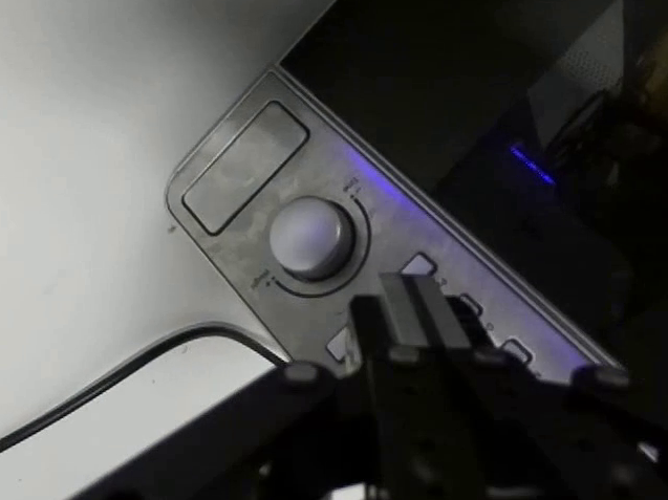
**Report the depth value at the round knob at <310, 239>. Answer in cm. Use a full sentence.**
The round knob at <310, 239> sits 26.6 centimetres from the camera.

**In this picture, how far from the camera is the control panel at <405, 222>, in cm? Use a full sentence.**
Looking through the camera, the control panel at <405, 222> is about 26.3 centimetres away.

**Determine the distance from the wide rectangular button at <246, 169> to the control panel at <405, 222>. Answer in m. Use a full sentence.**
The segment joining the wide rectangular button at <246, 169> and the control panel at <405, 222> has a length of 0.073 metres.

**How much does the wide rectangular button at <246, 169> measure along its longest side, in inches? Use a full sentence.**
The overall length of the wide rectangular button at <246, 169> works out to 2.3 inches.

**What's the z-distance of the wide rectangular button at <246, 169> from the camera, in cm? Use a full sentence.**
The depth of the wide rectangular button at <246, 169> is 29.9 centimetres.

